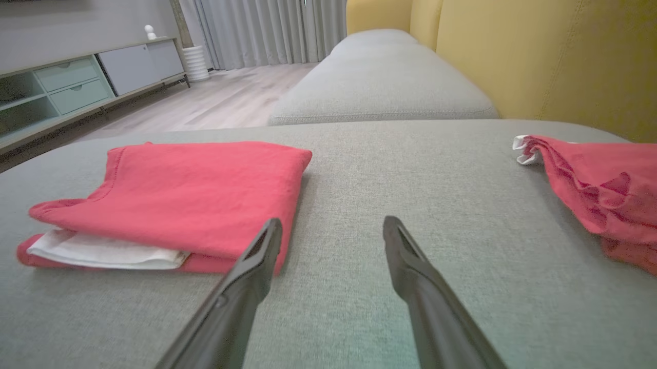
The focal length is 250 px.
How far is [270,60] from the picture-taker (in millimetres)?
3441

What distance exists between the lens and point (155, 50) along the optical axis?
2.25 meters

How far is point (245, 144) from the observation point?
0.24 meters

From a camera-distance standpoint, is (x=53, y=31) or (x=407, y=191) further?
(x=53, y=31)

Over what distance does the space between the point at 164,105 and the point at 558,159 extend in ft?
8.85

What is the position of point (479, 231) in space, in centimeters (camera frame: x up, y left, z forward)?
(-2.0, -11.3, 18.8)

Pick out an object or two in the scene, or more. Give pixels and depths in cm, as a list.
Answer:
- garment (179,194): 20.4 cm

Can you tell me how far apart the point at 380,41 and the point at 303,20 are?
219.7cm

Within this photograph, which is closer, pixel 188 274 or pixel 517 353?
pixel 517 353

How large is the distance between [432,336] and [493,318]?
4.27 inches

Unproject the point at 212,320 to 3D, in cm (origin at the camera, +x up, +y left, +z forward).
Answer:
(-2.9, 2.9, 6.2)

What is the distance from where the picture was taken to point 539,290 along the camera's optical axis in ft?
0.49

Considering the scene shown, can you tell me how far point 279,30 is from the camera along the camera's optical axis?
3208 millimetres

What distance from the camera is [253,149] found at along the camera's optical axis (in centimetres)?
23.1

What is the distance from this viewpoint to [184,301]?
0.17 m

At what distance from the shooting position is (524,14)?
487mm

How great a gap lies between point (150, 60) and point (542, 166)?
2.96 metres

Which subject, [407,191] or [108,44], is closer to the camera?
[407,191]
